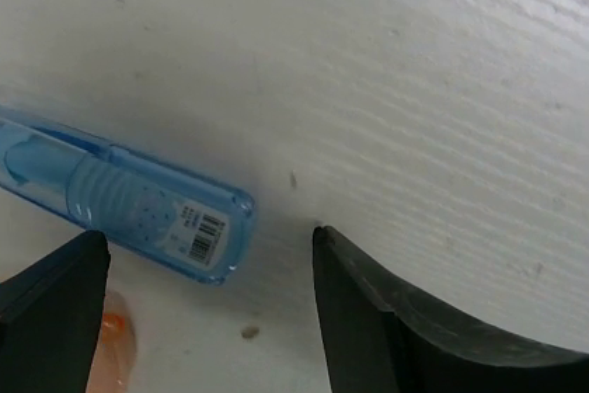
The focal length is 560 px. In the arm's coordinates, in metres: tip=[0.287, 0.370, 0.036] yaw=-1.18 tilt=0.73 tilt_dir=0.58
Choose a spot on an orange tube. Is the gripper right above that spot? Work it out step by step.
Orange tube: pixel (111, 354)
Spot straight below the gripper: (209, 239)
Offset right in the picture ≈ -0.032 m
Offset up in the picture ≈ -0.038 m
Picture right, in the arm's axes = (cos(yaw), sin(yaw)) = (cos(-1.18), sin(-1.18)) = (0.381, -0.925)
Picture up, in the arm's axes = (-sin(yaw), cos(yaw)) = (0.925, 0.381)
Move = offset right · picture right + offset up · picture up = -0.032 · (0.381, -0.925) + (-0.038) · (0.925, 0.381) = (-0.047, 0.015) m
Target = tip + move = (0.287, 0.370) + (-0.047, 0.015) = (0.240, 0.385) m
Distance to move = √((-0.047)² + 0.015²) = 0.049 m
Lined up (within 0.02 m)? 0.049 ≥ 0.02, so no
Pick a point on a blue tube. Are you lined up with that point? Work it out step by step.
Blue tube: pixel (107, 195)
Spot straight below the gripper: (209, 239)
Offset right in the picture ≈ -0.026 m
Offset up in the picture ≈ 0.013 m
Picture right, in the arm's axes = (cos(yaw), sin(yaw)) = (cos(-1.18), sin(-1.18)) = (0.381, -0.925)
Picture up, in the arm's axes = (-sin(yaw), cos(yaw)) = (0.925, 0.381)
Move = offset right · picture right + offset up · picture up = -0.026 · (0.381, -0.925) + 0.013 · (0.925, 0.381) = (0.002, 0.029) m
Target = tip + move = (0.287, 0.370) + (0.002, 0.029) = (0.289, 0.399) m
Distance to move = √(0.002² + 0.029²) = 0.029 m
Lined up (within 0.02 m)? 0.029 ≥ 0.02, so no
